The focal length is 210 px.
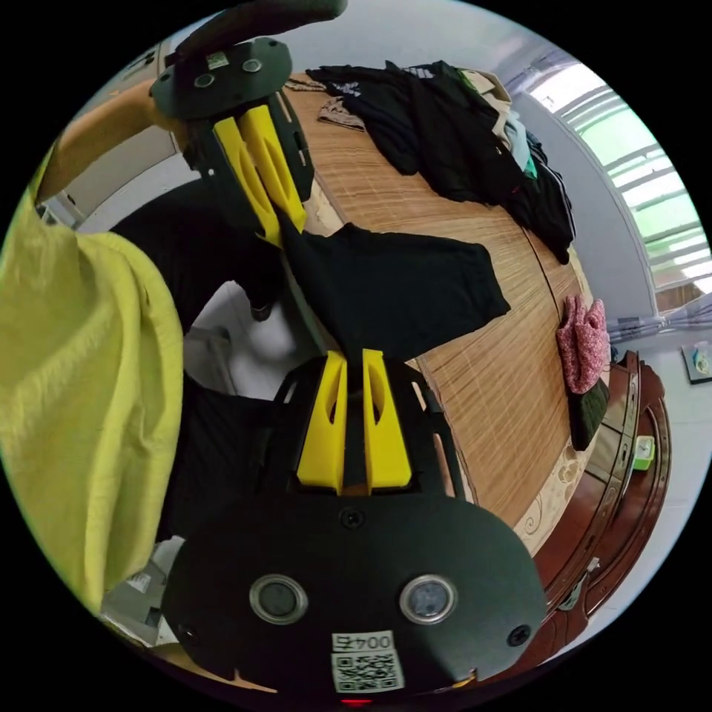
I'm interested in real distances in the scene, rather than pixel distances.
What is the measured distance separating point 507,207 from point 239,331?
1.260 meters

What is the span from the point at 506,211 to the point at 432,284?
0.663 m

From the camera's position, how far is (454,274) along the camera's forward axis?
0.396 metres

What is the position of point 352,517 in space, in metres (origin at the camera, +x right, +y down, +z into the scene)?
(-0.001, 0.042, 0.047)

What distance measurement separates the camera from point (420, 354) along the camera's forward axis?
0.389m

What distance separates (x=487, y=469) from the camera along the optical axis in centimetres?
42.8

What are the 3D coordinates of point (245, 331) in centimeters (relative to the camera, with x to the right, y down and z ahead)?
(-50.7, -14.4, 85.4)

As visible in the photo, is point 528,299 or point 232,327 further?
point 232,327

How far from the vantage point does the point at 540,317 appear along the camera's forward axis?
55.7 centimetres

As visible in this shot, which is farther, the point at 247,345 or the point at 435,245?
the point at 247,345

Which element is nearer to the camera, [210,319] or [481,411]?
[481,411]

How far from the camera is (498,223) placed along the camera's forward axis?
1.753 feet

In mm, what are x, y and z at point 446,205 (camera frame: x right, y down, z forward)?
(251, -445, 459)

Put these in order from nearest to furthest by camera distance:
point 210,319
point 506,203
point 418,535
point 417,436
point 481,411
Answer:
point 418,535 < point 417,436 < point 481,411 < point 506,203 < point 210,319

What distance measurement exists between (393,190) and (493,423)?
24.86 inches

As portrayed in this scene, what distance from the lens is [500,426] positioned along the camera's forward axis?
1.474 ft

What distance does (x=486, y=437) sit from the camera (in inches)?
16.87

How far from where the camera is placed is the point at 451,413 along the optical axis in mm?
396

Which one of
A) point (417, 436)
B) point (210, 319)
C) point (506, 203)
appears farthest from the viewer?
point (210, 319)

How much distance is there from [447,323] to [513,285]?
14.72 inches

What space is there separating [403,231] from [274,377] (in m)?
0.765

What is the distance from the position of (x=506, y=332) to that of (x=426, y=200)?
0.417 meters

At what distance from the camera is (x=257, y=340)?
2.857 feet
